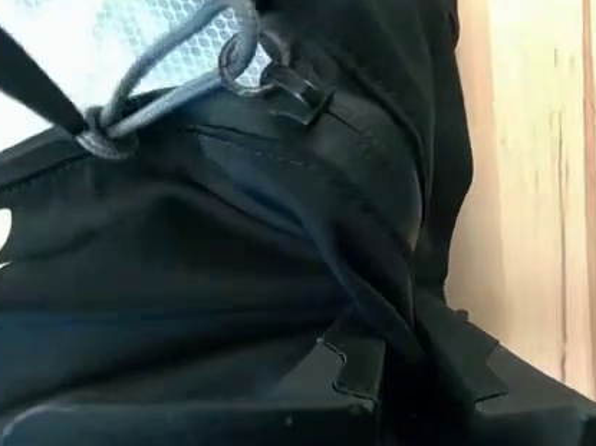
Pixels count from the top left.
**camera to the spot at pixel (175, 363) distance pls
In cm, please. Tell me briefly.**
12.7 centimetres, roughly.

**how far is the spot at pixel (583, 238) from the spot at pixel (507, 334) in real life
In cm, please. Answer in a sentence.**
They're about 4.2 centimetres apart.

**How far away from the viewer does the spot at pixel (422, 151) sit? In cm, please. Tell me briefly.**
About 10.8 centimetres from the camera.

